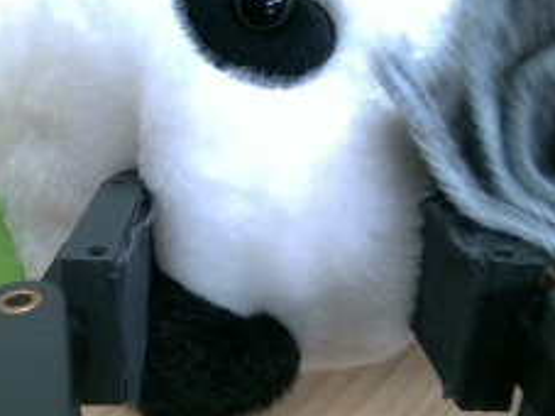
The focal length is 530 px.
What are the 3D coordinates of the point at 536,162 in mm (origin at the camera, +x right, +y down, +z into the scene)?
(45, -8, 99)

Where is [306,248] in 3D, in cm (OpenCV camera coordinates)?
(0.5, 0.7, 9.4)

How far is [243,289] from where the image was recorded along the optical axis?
0.10 metres

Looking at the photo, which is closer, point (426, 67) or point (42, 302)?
point (42, 302)

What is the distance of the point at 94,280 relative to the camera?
0.233 ft

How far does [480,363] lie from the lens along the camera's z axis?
0.08 m

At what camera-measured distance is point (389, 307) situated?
0.10 metres

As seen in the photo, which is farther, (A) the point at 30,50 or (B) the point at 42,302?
(A) the point at 30,50

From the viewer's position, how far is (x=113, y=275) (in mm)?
71

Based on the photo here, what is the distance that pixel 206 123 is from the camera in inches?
4.13

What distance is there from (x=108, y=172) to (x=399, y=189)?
0.06m

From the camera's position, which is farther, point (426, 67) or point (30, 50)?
point (30, 50)

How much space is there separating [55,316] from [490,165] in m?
0.07

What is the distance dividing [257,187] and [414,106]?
0.108 ft

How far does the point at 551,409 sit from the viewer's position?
0.228 feet

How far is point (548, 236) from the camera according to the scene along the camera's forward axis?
0.09m

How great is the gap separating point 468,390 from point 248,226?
4.2 cm

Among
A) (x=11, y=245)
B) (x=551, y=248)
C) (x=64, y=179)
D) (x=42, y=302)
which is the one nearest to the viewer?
(x=42, y=302)

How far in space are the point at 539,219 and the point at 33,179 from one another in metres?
0.10

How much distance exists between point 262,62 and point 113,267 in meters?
0.06

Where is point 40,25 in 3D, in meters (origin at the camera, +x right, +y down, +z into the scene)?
(-0.052, -0.040, 0.111)

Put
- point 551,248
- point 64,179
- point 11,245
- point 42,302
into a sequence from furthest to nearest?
point 11,245 → point 64,179 → point 551,248 → point 42,302

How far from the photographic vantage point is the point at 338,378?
160mm
